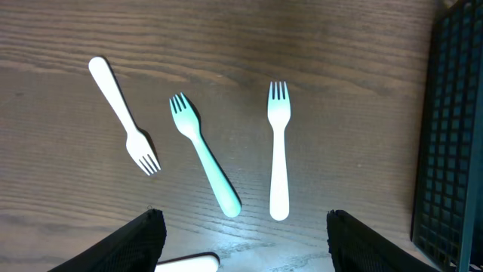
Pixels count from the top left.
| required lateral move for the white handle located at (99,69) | Left |
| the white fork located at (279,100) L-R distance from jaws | 41 millimeters to the right |
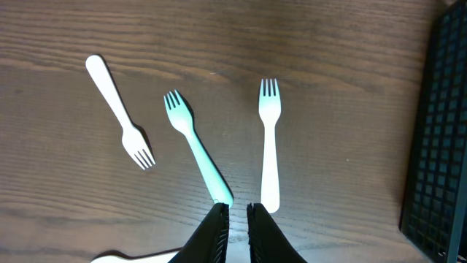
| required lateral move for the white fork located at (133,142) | Left |
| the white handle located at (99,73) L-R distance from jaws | 173 millimeters to the left |
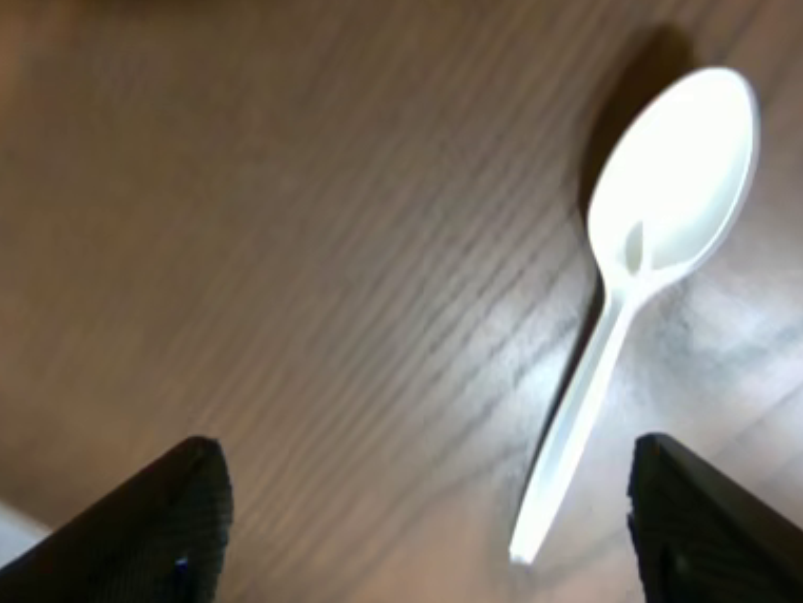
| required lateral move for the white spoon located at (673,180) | Right |
